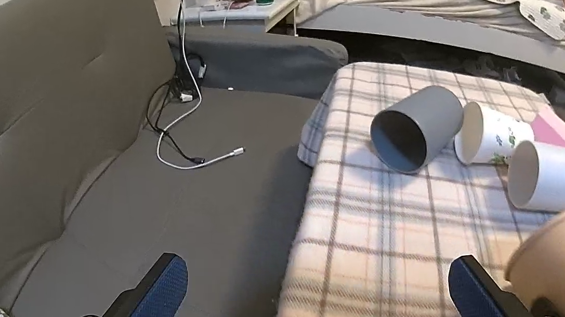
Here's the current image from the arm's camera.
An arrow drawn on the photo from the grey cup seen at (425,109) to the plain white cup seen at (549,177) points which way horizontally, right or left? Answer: right
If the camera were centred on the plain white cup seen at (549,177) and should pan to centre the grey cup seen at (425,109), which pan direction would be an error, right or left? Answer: right
